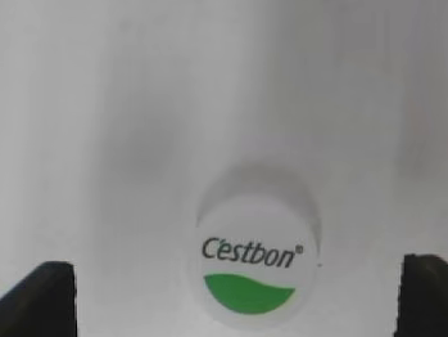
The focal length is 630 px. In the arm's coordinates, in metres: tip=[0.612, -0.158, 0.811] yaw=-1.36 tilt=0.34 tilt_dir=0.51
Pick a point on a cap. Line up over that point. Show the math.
Cap: pixel (257, 261)
Where the gripper would land: (243, 286)
Error right in the image ≈ 0.003 m
Error up in the image ≈ 0.005 m
Image right, in the arm's axes = (cos(yaw), sin(yaw)) = (cos(-1.36), sin(-1.36)) = (0.209, -0.978)
Image up, in the arm's axes = (-sin(yaw), cos(yaw)) = (0.978, 0.209)
Move = error right × image right + error up × image up = 0.003 × (0.209, -0.978) + 0.005 × (0.978, 0.209) = (0.006, -0.002) m
New position = tip + move = (0.612, -0.158) + (0.006, -0.002) = (0.618, -0.160) m
Distance to move = √(0.006² + (-0.002)²) = 0.006 m
Lined up already (within 0.02 m)? 0.006 < 0.02, so yes
